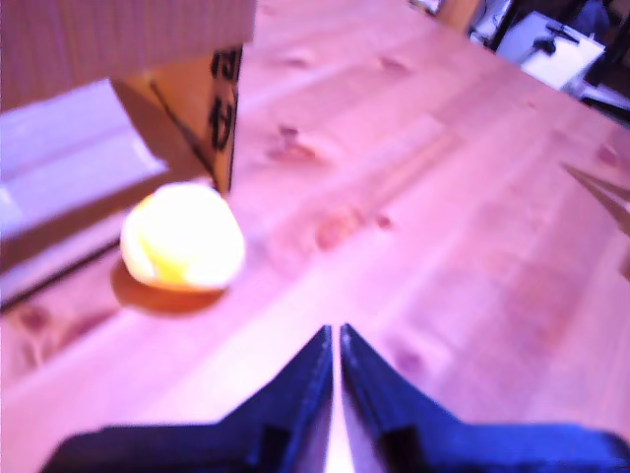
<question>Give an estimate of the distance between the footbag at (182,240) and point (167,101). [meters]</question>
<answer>Roughly 0.123 meters.</answer>
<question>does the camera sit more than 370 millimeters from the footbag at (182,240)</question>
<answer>nope</answer>
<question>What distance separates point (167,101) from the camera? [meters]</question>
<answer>Estimated at 0.284 meters.</answer>
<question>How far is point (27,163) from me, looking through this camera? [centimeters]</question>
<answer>Approximately 25.2 centimeters.</answer>
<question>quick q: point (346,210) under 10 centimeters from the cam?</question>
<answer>nope</answer>
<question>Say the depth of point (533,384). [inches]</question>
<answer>It's about 9.8 inches away.</answer>
